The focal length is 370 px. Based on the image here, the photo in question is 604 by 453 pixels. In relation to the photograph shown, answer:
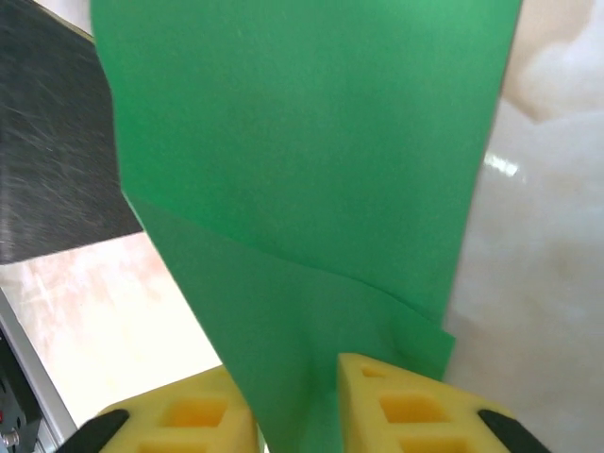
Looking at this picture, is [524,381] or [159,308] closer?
[524,381]

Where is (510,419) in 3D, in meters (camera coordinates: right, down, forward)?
(0.034, 0.031, 0.061)

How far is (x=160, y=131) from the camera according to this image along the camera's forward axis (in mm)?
75

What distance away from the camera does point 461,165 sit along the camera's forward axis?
3.23 inches

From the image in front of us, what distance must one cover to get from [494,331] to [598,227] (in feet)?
0.100

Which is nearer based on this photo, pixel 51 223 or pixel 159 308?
pixel 51 223

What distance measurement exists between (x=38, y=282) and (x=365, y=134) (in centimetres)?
25.3

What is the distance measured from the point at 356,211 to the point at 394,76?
31mm

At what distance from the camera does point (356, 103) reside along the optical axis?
3.30 inches

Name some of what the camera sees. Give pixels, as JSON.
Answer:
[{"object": "raised sheet", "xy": [302, 142]}]

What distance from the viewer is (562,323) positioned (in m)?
0.077

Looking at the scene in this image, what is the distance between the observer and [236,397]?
68mm

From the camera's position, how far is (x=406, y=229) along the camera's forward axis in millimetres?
88

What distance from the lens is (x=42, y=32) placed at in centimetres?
6.8

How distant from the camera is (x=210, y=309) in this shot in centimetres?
6.6

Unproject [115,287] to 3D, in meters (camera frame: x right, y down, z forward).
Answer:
(-0.093, 0.028, 0.183)

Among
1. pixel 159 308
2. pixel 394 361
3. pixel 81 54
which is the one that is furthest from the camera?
pixel 159 308

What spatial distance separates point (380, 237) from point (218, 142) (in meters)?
0.043
